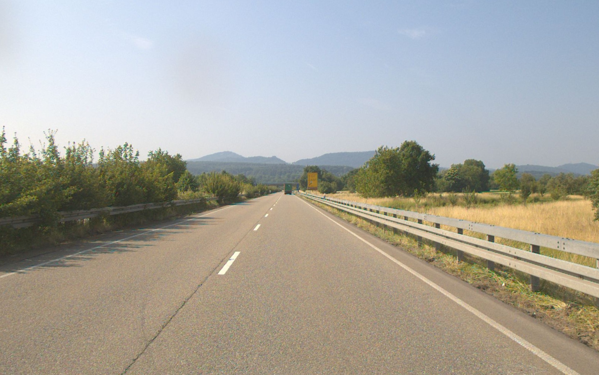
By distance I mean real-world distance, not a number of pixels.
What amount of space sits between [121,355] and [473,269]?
26.0 feet

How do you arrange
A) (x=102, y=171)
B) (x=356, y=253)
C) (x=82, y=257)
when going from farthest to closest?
1. (x=102, y=171)
2. (x=356, y=253)
3. (x=82, y=257)

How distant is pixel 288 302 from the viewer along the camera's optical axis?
26.8ft

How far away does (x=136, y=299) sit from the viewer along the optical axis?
8310mm

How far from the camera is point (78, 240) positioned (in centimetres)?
1804

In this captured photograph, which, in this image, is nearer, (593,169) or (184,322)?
(184,322)

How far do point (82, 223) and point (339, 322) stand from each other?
14115mm

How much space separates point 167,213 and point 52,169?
58.5ft

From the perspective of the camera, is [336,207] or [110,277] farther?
[336,207]

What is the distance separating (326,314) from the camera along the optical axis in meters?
7.54

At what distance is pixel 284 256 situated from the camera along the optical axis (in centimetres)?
1396

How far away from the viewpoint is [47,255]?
1340cm

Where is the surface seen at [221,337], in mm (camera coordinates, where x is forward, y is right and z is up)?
(6316, -820, -1503)

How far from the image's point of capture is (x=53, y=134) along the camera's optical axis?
1863cm

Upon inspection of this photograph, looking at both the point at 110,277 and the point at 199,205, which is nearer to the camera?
the point at 110,277

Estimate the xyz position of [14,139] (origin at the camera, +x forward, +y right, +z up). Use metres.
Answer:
(15.16, -7.18, 1.15)

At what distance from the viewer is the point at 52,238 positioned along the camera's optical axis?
17.0 metres

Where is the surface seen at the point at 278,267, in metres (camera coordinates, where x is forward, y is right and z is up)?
(11.93, -0.42, -1.52)

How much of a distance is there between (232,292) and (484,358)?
424cm

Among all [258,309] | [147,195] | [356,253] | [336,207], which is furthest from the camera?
[336,207]

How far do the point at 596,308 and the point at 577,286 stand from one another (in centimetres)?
41

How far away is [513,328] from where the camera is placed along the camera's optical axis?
6.94 m

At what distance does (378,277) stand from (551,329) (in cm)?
423
